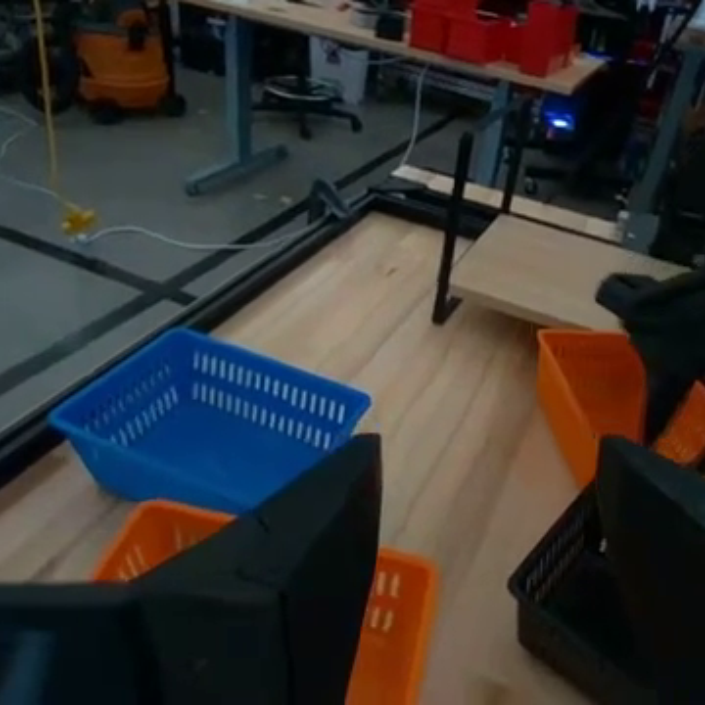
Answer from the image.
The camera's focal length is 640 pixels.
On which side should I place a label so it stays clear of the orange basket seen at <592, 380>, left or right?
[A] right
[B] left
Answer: B
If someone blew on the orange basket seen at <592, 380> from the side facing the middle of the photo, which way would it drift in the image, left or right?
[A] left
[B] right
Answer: B
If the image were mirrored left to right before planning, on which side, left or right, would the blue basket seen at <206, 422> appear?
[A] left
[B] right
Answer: B
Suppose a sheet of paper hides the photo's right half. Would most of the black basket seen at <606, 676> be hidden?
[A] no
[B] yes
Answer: B
